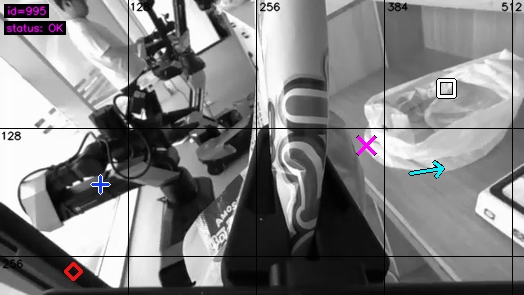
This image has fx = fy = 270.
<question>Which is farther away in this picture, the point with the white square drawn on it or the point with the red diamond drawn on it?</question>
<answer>point with the white square drawn on it</answer>
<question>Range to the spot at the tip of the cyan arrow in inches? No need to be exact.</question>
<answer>21</answer>
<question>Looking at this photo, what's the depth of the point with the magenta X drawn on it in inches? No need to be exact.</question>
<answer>26</answer>
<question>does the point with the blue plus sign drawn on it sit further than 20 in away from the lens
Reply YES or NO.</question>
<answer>YES.</answer>
